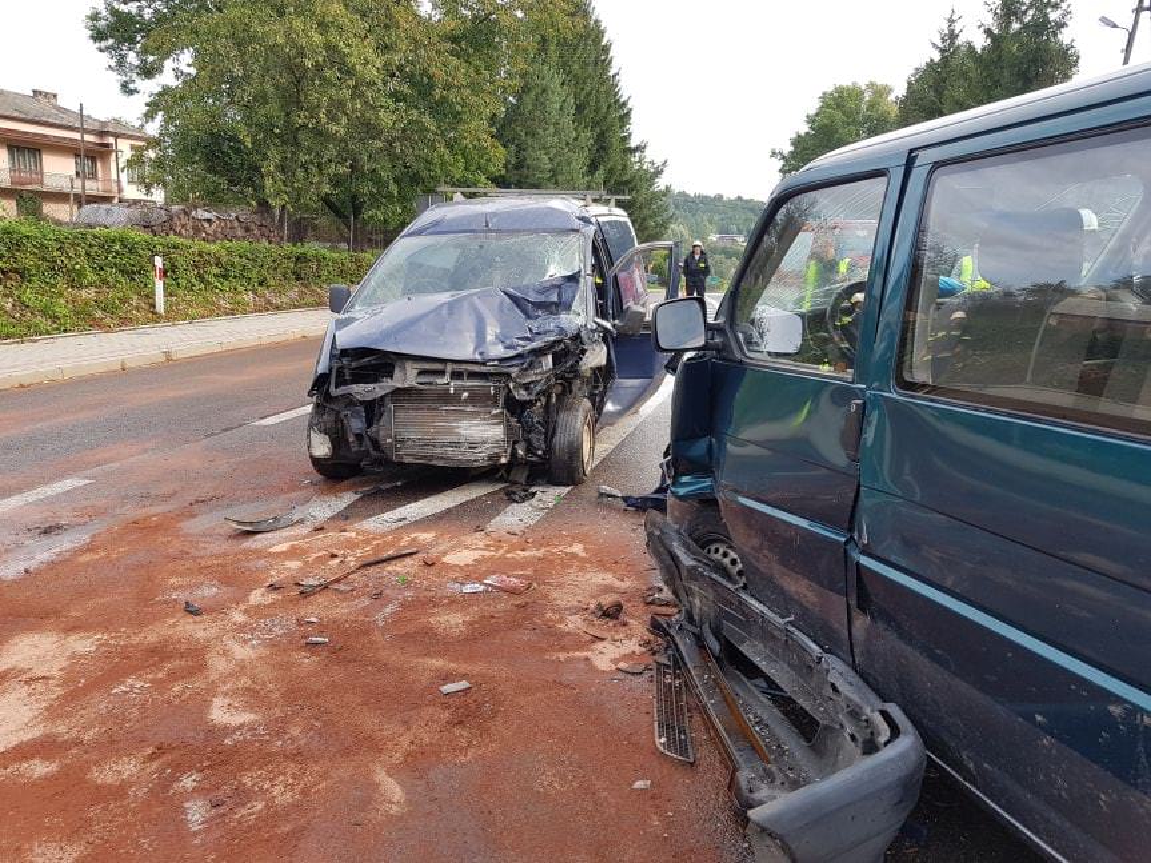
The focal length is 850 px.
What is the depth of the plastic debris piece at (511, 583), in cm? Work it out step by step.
Edge pixels: (483, 580), (532, 587)
Actual span ≈ 28.1 cm
Span in pixels = √((532 - 483)² + (587 - 580)²) = 49 px
Depth = focal length × actual span / span in pixels = 850 × 28.1 / 49 = 487.4 cm
